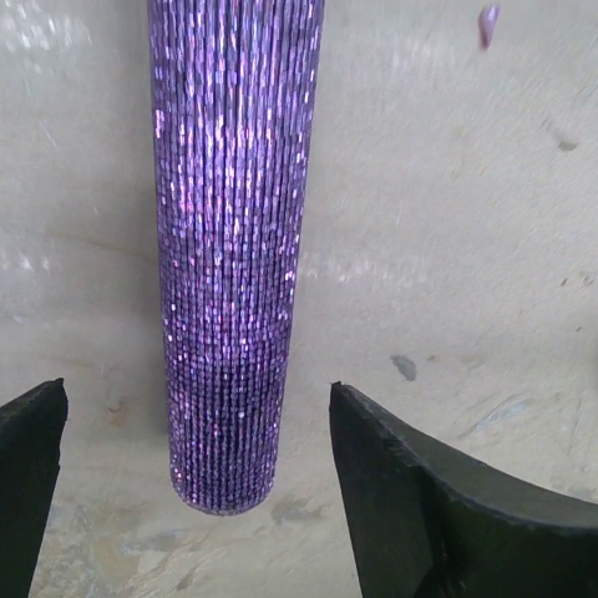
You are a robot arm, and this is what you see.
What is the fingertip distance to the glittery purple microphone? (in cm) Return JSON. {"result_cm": 8.7}
